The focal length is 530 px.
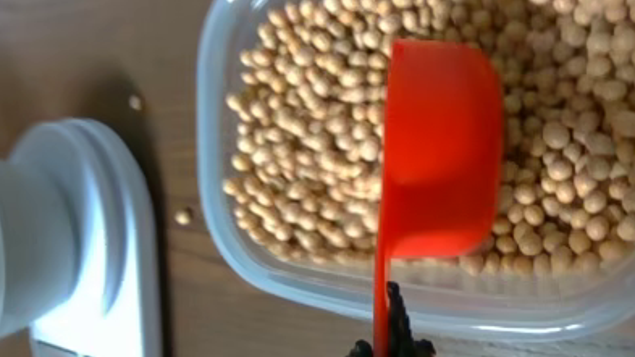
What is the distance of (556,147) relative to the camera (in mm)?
147

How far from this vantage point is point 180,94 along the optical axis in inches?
13.07

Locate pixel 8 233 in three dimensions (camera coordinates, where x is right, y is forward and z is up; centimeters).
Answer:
(-16.5, 29.9, -3.0)

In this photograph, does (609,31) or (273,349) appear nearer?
(609,31)

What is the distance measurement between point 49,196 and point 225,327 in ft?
0.434

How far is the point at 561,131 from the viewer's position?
0.145 metres

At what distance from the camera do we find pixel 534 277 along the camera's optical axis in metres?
0.143

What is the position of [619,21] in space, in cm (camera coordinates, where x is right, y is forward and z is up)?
(7.9, 13.2, 4.1)

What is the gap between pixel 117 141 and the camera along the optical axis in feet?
1.159

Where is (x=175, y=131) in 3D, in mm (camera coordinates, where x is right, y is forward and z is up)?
(-86, 336, 28)

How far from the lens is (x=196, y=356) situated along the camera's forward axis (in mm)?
328

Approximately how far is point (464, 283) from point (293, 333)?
143 millimetres

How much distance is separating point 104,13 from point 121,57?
0.129 feet

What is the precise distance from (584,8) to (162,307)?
30.3 centimetres

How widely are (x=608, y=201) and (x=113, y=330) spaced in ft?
1.013

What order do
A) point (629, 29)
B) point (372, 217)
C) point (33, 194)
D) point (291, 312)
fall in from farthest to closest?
point (33, 194) > point (291, 312) > point (372, 217) > point (629, 29)

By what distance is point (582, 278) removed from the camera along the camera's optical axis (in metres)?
0.130

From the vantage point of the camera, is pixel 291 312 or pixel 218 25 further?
pixel 291 312

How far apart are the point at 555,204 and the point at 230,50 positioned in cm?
12.5

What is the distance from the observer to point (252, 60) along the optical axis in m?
0.200

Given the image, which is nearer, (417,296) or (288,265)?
(417,296)

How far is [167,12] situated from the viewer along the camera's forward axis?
34.0 cm

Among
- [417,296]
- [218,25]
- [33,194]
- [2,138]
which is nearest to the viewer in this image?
[417,296]
